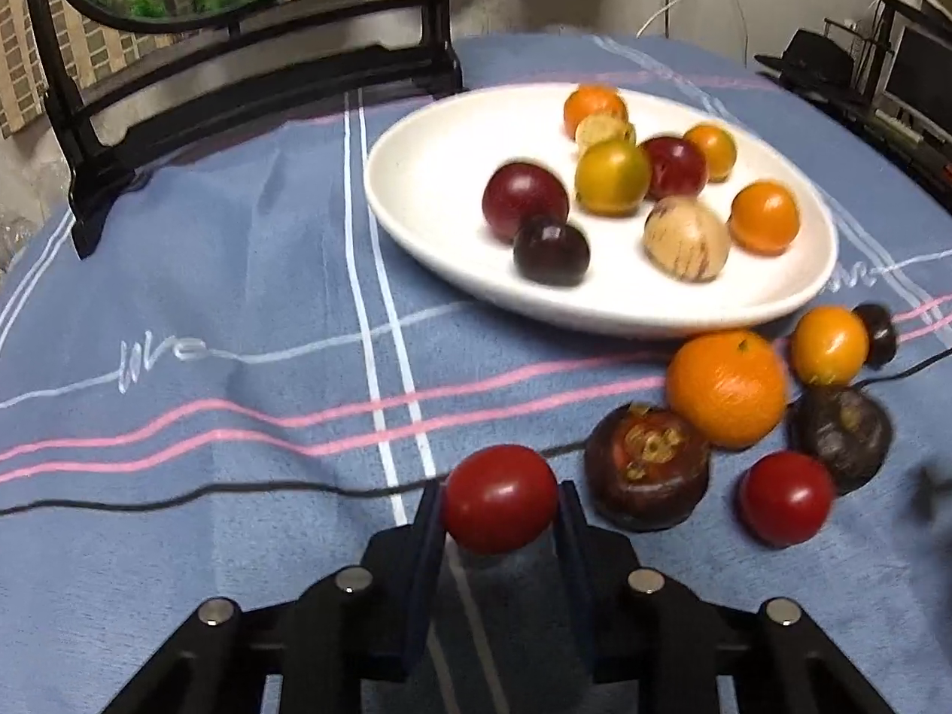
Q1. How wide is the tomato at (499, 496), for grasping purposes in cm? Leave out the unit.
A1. 2.8

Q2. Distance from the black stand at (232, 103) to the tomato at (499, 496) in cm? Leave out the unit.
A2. 39.4

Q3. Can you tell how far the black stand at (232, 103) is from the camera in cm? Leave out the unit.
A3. 29.7

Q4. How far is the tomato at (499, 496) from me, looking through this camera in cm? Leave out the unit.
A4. 10.5

